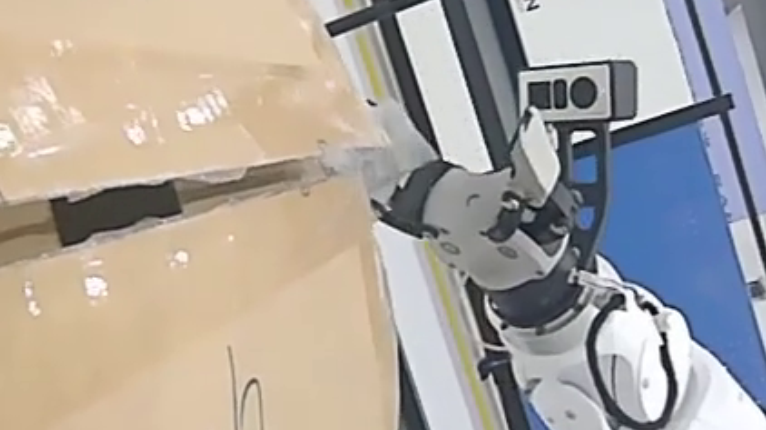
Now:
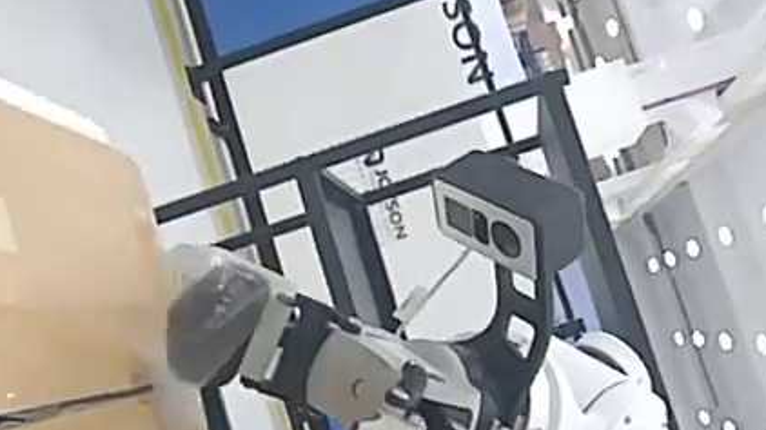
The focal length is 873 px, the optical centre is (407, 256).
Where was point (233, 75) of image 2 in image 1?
out of view
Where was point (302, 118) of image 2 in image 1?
out of view
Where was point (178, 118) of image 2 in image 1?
out of view
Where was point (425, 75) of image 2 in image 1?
out of view
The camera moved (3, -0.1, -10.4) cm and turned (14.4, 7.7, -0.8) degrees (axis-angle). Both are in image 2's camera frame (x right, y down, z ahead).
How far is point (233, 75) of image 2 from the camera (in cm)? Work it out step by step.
Same point in image 1: out of view, so can't triangulate
Depth by eye ≈ 329.3 cm
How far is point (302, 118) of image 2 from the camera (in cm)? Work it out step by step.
Same point in image 1: out of view, so can't triangulate
Depth by eye ≈ 328.2 cm
